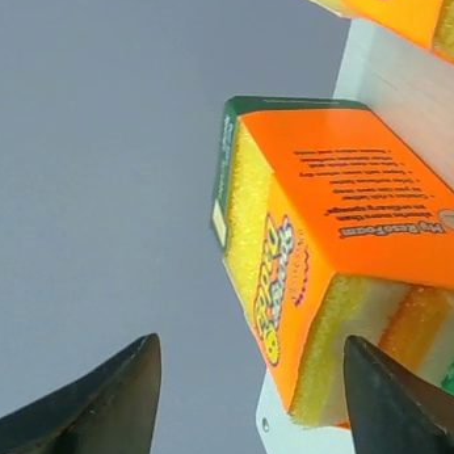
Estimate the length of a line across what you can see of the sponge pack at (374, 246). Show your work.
Actual size: about 9.2 cm
Endpoints: (265, 357), (440, 180)
Size in pixels = sqrt((440 - 265)^2 + (357 - 180)^2) = 249 px
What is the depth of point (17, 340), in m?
0.455
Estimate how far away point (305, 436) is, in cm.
33.7
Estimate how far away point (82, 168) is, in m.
0.371
